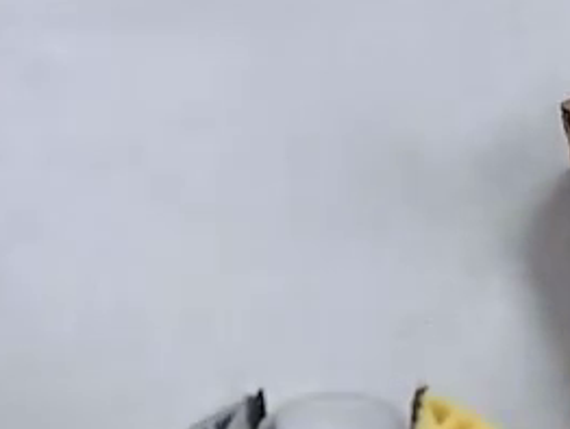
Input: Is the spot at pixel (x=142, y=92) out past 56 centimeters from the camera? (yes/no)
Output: No.
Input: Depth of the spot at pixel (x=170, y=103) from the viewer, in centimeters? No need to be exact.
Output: 42 centimeters from the camera.
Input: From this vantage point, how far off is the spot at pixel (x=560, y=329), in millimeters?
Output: Its depth is about 345 millimeters.
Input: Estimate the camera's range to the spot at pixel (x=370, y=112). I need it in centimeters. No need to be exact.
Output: Around 39 centimeters.
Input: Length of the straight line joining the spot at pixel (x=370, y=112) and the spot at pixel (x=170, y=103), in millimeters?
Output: Straight line: 87 millimeters.
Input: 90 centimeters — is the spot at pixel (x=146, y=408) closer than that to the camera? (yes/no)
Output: Yes.
